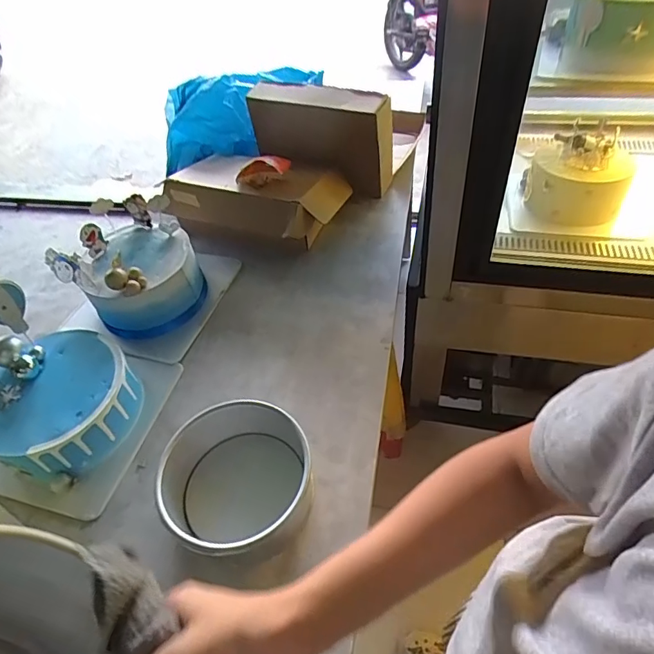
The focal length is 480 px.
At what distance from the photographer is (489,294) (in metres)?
0.94

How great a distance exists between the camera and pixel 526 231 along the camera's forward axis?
1.03m

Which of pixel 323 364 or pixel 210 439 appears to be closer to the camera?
pixel 210 439

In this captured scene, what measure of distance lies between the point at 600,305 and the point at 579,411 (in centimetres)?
72.0

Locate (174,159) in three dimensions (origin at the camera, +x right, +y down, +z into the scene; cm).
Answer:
(-36.0, -39.3, 112.3)

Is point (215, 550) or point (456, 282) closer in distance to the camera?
point (215, 550)

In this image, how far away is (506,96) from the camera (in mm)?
830

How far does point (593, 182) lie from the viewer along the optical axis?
993 millimetres

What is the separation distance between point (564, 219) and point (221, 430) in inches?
33.69

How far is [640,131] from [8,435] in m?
1.60

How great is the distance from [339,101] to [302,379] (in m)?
0.56

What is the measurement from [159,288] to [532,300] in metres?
0.70

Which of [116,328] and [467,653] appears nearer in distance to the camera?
[467,653]

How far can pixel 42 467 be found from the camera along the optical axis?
659 millimetres

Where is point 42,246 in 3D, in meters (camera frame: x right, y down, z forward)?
(-1.229, -0.346, 2.063)

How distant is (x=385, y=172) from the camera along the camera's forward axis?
40.99 inches

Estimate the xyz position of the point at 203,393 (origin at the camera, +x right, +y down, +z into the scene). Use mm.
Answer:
(-195, 105, 754)

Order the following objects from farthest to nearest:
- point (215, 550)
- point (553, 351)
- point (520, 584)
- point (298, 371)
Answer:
1. point (553, 351)
2. point (298, 371)
3. point (215, 550)
4. point (520, 584)

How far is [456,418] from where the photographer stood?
1321mm

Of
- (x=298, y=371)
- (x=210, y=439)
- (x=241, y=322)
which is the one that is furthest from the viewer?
(x=241, y=322)

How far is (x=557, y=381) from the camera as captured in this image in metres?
1.38

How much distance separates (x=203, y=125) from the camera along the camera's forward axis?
107.2cm

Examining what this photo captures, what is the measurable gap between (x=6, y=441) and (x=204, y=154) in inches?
29.05
